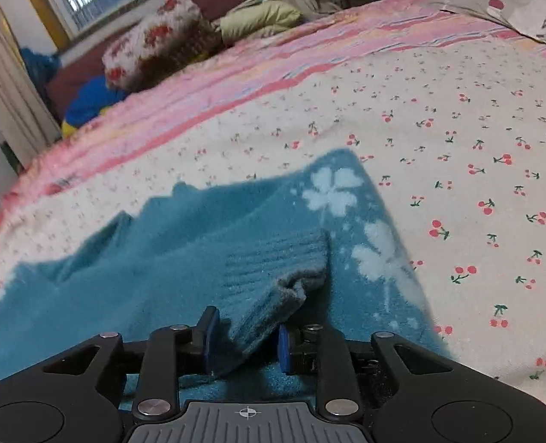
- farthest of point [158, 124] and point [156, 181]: point [158, 124]
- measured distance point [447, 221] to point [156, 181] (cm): 35
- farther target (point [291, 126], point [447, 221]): point [291, 126]
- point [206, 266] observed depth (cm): 17
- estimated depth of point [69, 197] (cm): 50
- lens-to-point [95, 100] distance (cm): 153
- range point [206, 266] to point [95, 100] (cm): 181
